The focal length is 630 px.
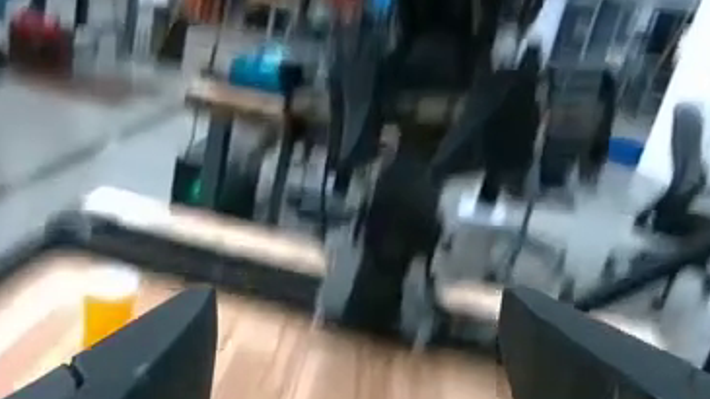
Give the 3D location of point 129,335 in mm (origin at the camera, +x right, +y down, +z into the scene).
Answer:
(-30, 18, 80)

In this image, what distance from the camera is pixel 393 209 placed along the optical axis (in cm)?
64.1

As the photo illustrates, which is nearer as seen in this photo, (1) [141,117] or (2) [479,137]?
(2) [479,137]

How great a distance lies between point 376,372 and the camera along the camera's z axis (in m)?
0.61

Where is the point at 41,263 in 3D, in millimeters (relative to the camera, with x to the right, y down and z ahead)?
(-338, 69, 656)

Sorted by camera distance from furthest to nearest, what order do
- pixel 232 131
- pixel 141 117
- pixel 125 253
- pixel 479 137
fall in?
pixel 141 117, pixel 232 131, pixel 125 253, pixel 479 137

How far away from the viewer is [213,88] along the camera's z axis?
1.78 meters

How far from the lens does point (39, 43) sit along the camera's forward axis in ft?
15.90

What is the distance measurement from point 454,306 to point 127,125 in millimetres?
3901

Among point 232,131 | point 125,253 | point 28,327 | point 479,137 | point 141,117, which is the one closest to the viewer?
point 479,137

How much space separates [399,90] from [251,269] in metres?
0.40

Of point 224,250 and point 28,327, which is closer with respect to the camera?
point 28,327

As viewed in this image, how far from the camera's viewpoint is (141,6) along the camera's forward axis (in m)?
4.91

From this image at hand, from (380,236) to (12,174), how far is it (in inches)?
113.55

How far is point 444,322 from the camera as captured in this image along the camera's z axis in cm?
69.2

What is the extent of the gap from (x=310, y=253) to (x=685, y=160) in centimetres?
293.5

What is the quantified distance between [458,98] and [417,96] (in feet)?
0.08

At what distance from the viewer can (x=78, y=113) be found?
417.1cm

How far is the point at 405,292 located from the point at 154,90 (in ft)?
15.75

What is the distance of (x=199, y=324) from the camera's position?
0.09 m

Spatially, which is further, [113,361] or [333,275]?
[333,275]

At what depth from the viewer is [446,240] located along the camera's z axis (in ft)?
2.17

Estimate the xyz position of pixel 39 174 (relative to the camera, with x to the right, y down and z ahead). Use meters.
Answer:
(-1.581, -0.127, 3.052)
